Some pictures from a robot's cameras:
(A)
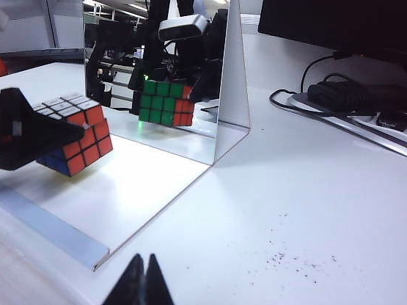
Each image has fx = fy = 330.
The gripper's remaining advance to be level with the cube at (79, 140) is 18 cm.
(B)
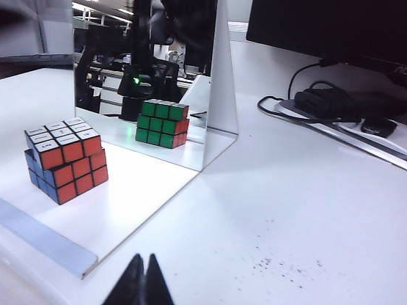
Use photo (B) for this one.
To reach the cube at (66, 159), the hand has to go left.
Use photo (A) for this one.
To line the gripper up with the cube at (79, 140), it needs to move 8 cm to the left.
